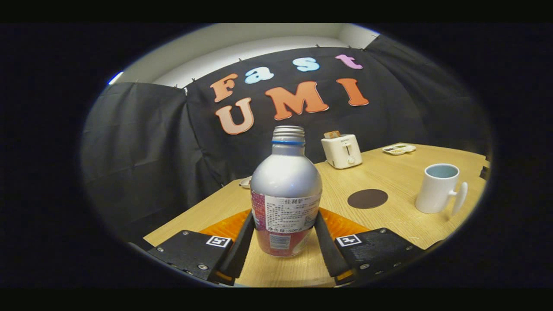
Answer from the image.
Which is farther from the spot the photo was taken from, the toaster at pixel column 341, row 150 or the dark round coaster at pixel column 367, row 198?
The toaster

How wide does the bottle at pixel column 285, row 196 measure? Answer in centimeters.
~6.0 cm

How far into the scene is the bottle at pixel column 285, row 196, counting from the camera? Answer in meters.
~0.103 m

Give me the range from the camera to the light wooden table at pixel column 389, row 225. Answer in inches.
~6.4 in

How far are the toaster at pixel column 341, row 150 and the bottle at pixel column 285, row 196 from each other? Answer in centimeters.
~56.5 cm

